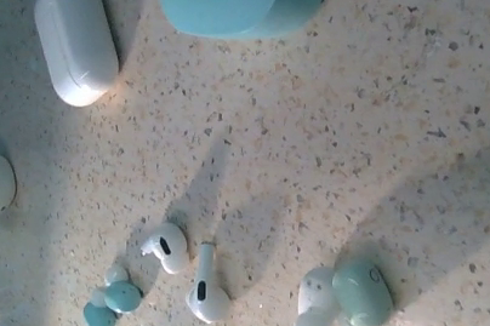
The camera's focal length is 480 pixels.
Picture a shutter sliding down over the image from the top. Which gets covered first: the white earbud at [165, 242] or the pale earbud at [319, 308]? -> The white earbud.
To crop this photo so the pale earbud at [319, 308] stays in but the white earbud at [165, 242] is cut off, which side should I trim from, right or left? -> Left.
If a person looks straight into the lens, is the pale earbud at [319, 308] on their left side relative to the white earbud at [165, 242]? -> Yes.
